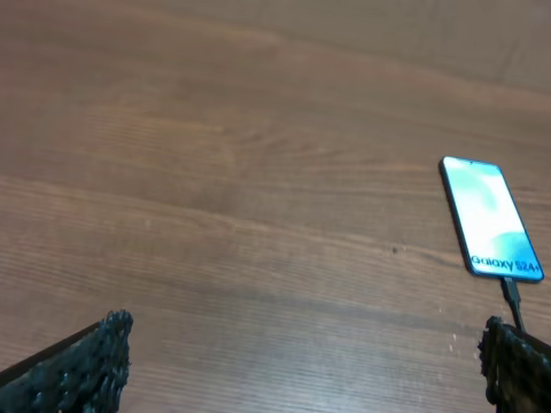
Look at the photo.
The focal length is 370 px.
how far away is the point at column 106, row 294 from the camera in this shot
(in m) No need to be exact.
0.29 m
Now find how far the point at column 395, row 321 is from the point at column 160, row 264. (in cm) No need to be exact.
20 cm
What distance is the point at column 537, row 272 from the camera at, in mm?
330 mm
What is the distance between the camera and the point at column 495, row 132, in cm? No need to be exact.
49 cm
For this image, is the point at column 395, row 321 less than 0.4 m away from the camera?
yes
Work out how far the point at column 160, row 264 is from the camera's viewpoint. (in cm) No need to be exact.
31 cm
